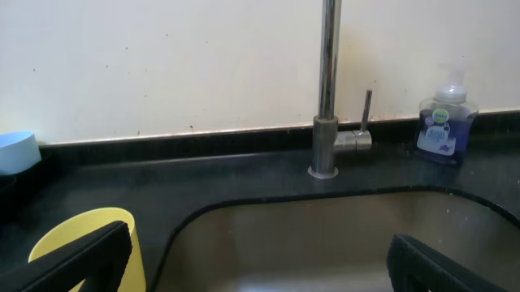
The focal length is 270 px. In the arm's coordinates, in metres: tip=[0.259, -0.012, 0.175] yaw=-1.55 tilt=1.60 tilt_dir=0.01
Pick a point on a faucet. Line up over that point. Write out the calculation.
Faucet: pixel (327, 90)
Going straight down, the gripper lands: below the image
Gap right in the image ≈ 0.090 m
Gap up in the image ≈ 0.309 m
Image right, in the arm's axes = (cos(yaw), sin(yaw)) = (cos(-1.55), sin(-1.55)) = (0.021, -1.000)
Image up, in the arm's axes = (-sin(yaw), cos(yaw)) = (1.000, 0.021)
Move = gap right × image right + gap up × image up = 0.090 × (0.021, -1.000) + 0.309 × (1.000, 0.021) = (0.311, -0.084) m
New position = tip + move = (0.259, -0.012) + (0.311, -0.084) = (0.570, -0.096) m
Length of the move = √(0.311² + (-0.084)²) = 0.322 m
Lined up to begin with (within 0.02 m)? 0.322 ≥ 0.02, so no
